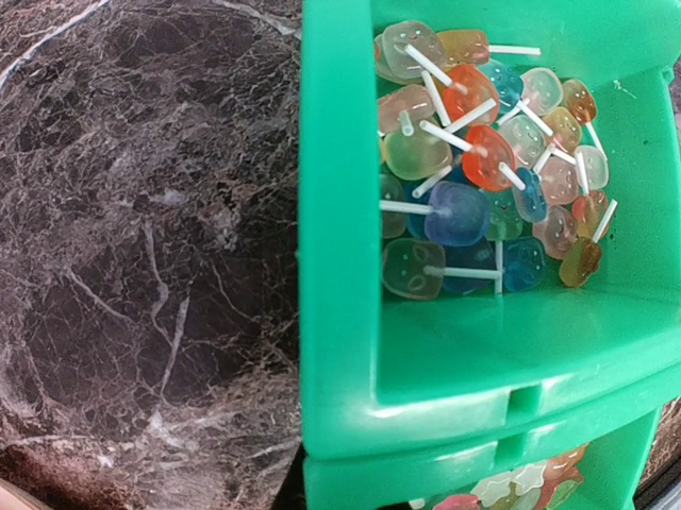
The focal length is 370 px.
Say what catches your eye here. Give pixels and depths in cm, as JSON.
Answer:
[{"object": "lollipops", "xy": [479, 170], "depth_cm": 11.2}]

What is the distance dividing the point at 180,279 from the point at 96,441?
9.7 centimetres

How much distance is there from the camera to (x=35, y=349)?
130 millimetres

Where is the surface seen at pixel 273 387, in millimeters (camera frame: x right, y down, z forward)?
(-24, 54, 142)

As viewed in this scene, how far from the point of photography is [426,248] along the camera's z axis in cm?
11.8

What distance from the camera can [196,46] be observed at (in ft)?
0.424

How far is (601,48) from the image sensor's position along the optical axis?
105 millimetres

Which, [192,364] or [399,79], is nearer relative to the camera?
[399,79]

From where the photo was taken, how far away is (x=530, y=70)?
12.5cm

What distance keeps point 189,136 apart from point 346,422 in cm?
12.5

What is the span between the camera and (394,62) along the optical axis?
107 millimetres

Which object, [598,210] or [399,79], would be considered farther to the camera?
[598,210]

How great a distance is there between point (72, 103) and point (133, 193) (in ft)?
0.184

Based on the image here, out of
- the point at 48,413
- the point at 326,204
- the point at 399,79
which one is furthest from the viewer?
the point at 48,413

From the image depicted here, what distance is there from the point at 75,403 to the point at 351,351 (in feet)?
0.530

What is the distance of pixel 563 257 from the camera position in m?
0.132

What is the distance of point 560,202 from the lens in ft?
0.430

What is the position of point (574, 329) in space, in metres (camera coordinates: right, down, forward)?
(0.058, 0.018, 0.074)
